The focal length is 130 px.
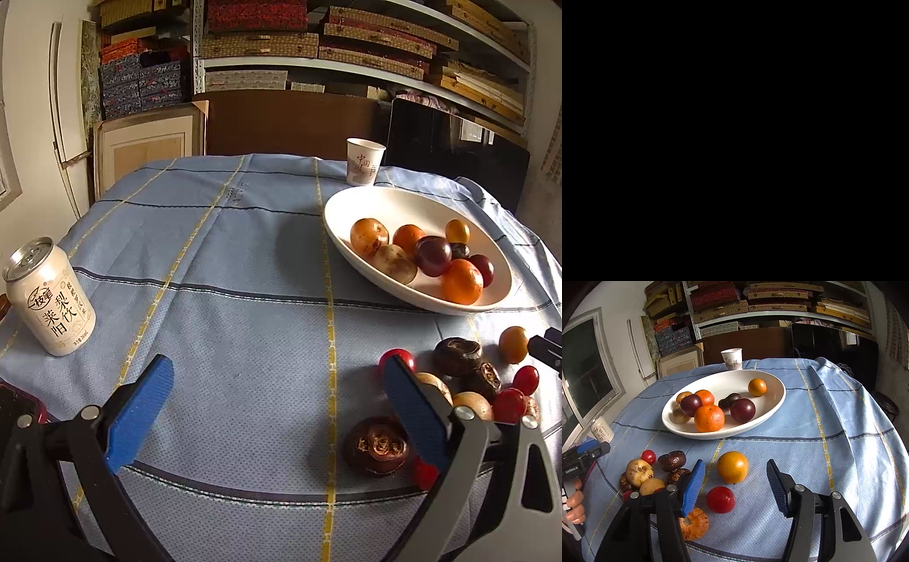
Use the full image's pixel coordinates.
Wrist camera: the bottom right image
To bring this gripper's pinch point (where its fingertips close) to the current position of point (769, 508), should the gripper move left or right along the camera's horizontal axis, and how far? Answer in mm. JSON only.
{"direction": "right", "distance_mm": 34}

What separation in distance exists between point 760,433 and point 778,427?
1.28 inches

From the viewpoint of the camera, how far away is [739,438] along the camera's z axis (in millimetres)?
207

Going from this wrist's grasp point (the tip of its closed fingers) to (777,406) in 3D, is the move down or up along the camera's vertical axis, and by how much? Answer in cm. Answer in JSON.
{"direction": "up", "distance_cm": 7.0}

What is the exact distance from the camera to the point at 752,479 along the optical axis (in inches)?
6.00

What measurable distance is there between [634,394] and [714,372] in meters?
1.232

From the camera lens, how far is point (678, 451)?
17.7cm

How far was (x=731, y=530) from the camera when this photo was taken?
0.110 meters

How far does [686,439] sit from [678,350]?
153.9cm

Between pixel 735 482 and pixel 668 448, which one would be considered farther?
pixel 668 448

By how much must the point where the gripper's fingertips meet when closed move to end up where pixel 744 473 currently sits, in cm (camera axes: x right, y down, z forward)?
(0.7, 1.3, 1.1)

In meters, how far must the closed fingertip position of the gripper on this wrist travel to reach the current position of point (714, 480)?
0.052

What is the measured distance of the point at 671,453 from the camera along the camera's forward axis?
0.169 metres

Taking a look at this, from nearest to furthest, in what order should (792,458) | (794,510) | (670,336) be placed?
(794,510)
(792,458)
(670,336)

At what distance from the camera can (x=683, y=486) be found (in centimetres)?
7.8

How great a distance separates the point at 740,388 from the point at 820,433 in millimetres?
215

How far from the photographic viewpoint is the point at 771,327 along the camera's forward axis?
0.903m

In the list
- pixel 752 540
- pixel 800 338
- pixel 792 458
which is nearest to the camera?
pixel 752 540

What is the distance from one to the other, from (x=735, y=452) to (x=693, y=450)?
85 millimetres

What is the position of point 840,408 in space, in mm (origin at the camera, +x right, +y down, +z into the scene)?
(215, -41, 212)

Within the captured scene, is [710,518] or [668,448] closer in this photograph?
[710,518]

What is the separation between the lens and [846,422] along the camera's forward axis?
0.183 m

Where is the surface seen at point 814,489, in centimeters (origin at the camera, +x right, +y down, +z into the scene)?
(9.0, 7.0, 12.3)

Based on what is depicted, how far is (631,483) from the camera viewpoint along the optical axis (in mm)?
139

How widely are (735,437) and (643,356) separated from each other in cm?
166.0

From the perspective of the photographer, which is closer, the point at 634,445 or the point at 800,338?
the point at 634,445

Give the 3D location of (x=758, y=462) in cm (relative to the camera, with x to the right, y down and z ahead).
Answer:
(2.9, 4.4, 16.9)
